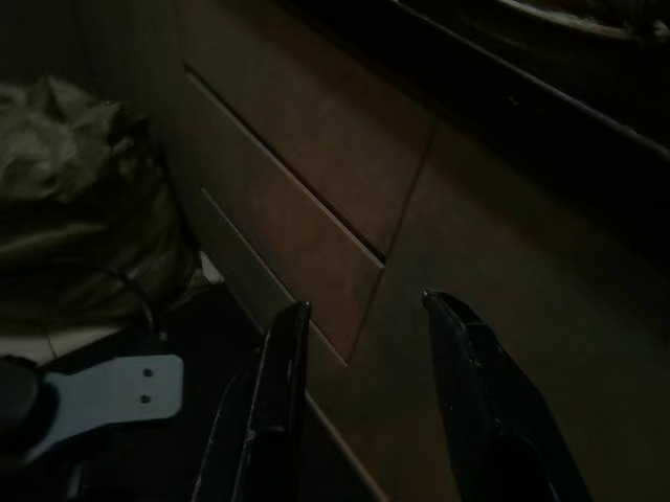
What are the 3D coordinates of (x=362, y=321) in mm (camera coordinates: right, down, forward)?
(35, 95, 511)

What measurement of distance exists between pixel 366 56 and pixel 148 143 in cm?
73.6

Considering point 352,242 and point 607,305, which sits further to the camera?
point 352,242

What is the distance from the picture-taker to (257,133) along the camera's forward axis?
55.1cm

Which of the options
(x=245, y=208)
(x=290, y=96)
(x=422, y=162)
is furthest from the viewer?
(x=245, y=208)

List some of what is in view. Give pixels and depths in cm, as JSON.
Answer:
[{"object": "crumpled bag", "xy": [72, 189], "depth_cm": 75.9}]

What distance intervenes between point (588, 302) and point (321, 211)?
299 mm

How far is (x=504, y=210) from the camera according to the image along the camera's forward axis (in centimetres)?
29.1

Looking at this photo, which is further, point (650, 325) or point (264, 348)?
point (650, 325)

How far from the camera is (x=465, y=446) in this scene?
7.8 cm

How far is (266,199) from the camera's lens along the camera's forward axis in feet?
1.98

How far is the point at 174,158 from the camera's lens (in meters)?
0.90

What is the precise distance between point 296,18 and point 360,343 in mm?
373

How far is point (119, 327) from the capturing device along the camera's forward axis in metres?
0.96

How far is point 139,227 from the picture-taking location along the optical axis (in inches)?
36.19

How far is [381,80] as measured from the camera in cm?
33.7

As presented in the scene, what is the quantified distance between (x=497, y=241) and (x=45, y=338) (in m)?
0.98

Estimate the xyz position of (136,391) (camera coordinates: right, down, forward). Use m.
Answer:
(-0.143, 0.108, 0.305)
